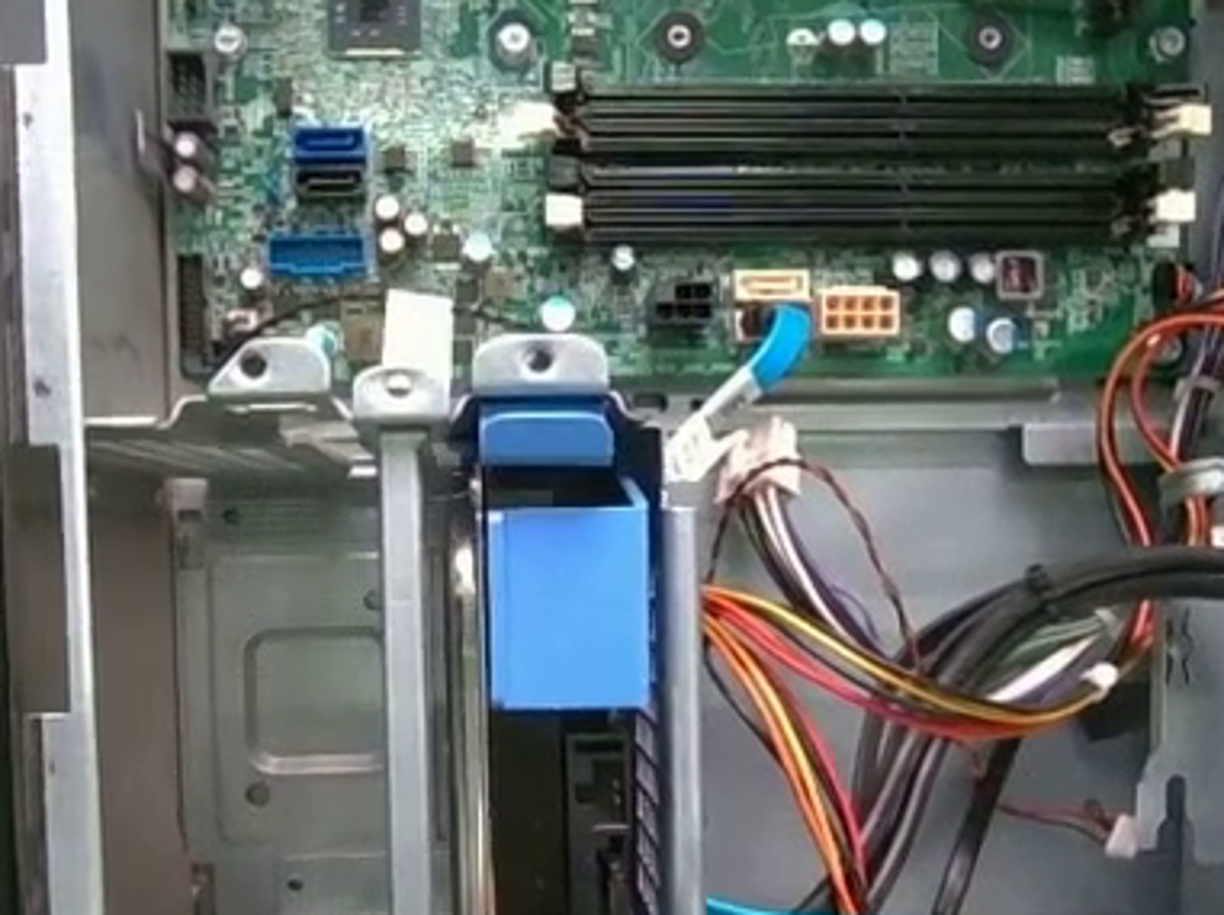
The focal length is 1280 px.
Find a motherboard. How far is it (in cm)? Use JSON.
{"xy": [624, 78], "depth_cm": 29.6}
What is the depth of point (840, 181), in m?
0.29
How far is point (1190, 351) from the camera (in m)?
0.30
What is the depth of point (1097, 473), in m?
0.32
